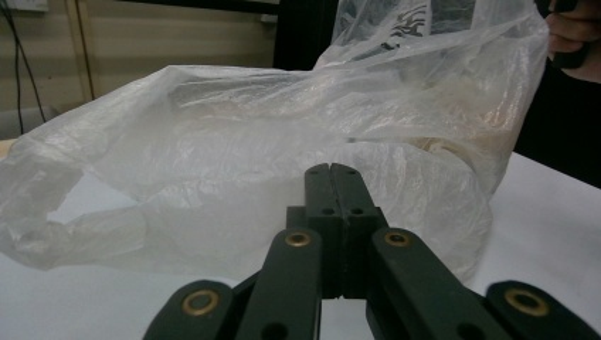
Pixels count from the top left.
**Question:** How far apart, point to point, are point (503, 217) and point (576, 44) (millimetres)? Number only.
**Answer:** 208

**Question:** How far does point (119, 303) lie from the point of view of this shot (millimetres)? Number only.
**Answer:** 209

**Question:** Camera-to-point (576, 44) range (millimetres)? Number only.
**Answer:** 301

**Question:** Next: depth of point (518, 274) minus depth of point (107, 309). Use millimetres. Number only.
**Answer:** 106

**Question:** At what distance from the camera does point (503, 217) appear (millimetres)? Number only.
**Answer:** 395

